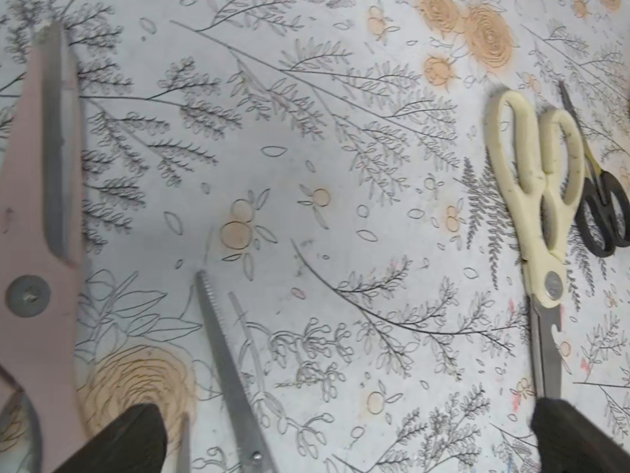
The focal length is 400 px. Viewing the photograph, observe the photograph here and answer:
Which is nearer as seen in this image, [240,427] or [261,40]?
[240,427]

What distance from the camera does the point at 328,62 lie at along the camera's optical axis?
193mm

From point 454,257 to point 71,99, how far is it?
185 millimetres

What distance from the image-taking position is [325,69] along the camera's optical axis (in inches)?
7.55

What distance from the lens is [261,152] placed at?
176mm

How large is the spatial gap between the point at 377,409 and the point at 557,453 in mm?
108

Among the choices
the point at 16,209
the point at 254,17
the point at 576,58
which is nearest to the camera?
the point at 16,209

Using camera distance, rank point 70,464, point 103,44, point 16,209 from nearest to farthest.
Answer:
point 70,464
point 16,209
point 103,44

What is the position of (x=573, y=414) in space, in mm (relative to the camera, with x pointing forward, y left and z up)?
(86, -55, -35)

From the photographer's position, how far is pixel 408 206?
20.5 cm

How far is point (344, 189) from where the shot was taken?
190 millimetres

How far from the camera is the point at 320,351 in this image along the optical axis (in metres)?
0.179

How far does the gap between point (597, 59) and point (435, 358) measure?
0.261m

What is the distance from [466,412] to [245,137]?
16.5 cm

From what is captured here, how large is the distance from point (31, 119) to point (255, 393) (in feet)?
0.399

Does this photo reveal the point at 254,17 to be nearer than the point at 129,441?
No

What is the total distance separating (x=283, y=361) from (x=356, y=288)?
0.145ft

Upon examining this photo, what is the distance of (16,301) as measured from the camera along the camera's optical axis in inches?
5.18

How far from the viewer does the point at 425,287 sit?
20.5cm

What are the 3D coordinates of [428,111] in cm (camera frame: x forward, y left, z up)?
(21.7, -6.4, 6.6)

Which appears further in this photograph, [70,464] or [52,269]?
[52,269]

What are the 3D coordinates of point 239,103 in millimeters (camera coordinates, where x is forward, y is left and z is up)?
(173, 32, 55)

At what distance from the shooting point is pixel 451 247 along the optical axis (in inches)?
8.44
